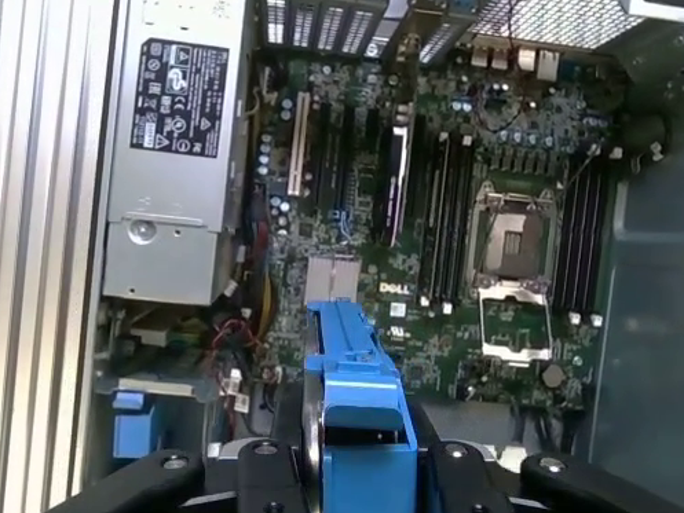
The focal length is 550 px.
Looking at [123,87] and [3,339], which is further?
[3,339]

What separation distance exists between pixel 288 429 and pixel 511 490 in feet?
0.174

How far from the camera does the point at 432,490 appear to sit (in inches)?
4.42

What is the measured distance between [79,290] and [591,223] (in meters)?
0.460

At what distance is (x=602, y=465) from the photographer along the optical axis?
0.489 m

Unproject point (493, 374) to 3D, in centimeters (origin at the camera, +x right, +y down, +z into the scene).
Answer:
(13.5, 10.6, 49.5)

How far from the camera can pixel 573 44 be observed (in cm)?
44.7

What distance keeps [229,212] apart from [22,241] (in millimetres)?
239

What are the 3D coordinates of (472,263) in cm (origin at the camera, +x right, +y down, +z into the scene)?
(11.4, 0.6, 48.6)

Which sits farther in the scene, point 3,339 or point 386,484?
point 3,339

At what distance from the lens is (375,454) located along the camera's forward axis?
0.122m

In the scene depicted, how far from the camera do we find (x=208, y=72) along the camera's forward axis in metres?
0.308

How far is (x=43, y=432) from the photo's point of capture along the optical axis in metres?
0.465

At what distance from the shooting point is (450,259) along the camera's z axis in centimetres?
48.0

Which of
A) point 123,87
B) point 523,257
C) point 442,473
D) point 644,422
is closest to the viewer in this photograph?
point 442,473

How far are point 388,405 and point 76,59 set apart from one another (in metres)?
0.463

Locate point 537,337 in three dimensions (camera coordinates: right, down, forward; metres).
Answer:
(0.175, 0.073, 0.500)

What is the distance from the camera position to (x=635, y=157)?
19.07 inches

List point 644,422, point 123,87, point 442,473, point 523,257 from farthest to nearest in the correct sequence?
point 523,257 > point 644,422 > point 123,87 > point 442,473

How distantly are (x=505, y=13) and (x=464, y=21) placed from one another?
0.113ft

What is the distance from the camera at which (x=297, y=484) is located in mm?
102

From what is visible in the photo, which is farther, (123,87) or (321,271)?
(321,271)

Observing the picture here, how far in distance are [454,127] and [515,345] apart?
0.201 metres
